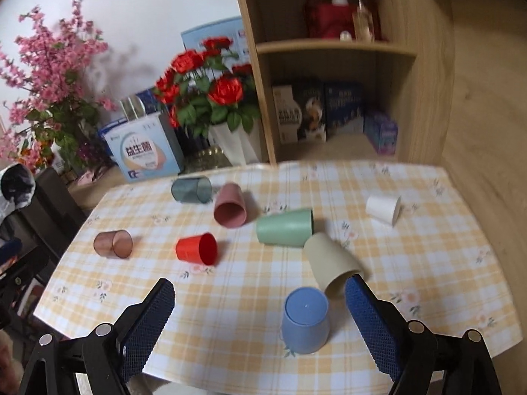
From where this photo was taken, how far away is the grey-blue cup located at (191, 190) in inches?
22.6 inches
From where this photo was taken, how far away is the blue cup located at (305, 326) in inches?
9.4 inches
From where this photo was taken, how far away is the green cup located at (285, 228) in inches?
16.6 inches
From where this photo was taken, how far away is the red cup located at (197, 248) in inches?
16.4 inches
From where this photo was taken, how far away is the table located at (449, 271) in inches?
13.0 inches
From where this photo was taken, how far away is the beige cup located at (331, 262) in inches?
13.4 inches
